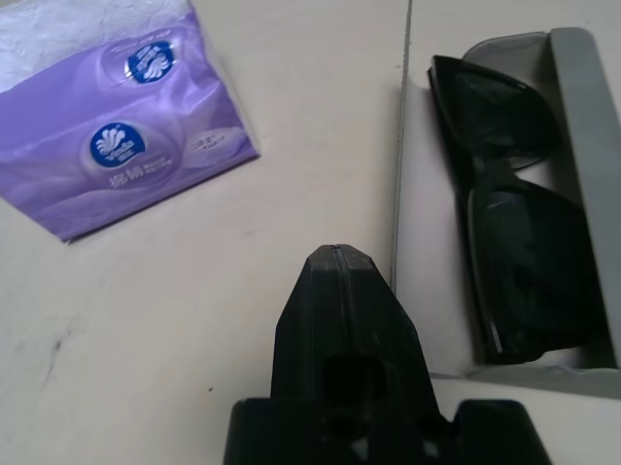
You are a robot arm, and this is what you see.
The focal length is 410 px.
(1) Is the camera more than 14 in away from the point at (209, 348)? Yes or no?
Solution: no
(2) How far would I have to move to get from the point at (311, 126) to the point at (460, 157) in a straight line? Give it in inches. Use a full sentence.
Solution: A string stretched from the point at (311, 126) to the point at (460, 157) would measure 3.5 in.
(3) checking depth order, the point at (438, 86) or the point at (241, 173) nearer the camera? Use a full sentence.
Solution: Depth-wise, of the point at (438, 86) and the point at (241, 173), the nearer is the point at (438, 86).
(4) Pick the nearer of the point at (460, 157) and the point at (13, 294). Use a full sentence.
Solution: In this photo, of the point at (460, 157) and the point at (13, 294), the one closer to the camera is the point at (460, 157).
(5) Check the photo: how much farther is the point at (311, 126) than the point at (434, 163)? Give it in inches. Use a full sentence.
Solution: The depth gap between the point at (434, 163) and the farther point at (311, 126) is 1.4 in.
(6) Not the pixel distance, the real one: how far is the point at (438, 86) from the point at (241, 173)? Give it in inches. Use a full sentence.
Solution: The point at (438, 86) and the point at (241, 173) sit about 4.1 in from each other.
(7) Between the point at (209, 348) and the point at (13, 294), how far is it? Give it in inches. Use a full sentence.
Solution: The straight-line distance between the point at (13, 294) and the point at (209, 348) is 4.9 in.
